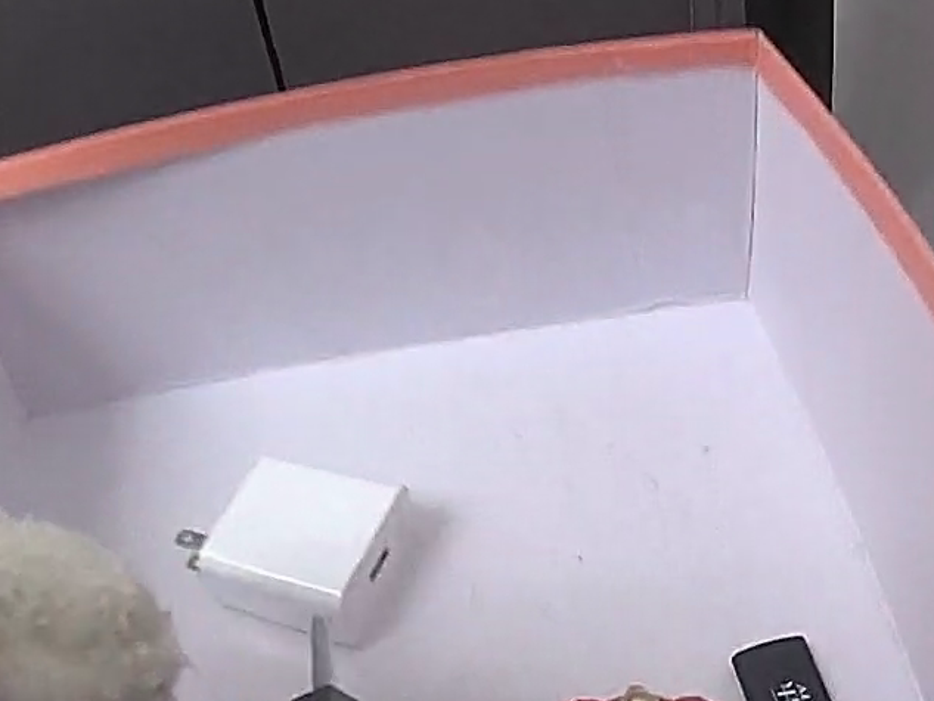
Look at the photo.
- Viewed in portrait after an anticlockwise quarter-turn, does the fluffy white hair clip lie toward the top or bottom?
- Bottom.
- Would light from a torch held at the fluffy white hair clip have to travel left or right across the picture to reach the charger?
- Right.
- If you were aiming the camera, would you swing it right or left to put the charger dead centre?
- Left.
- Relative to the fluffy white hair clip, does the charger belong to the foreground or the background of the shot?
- The background.
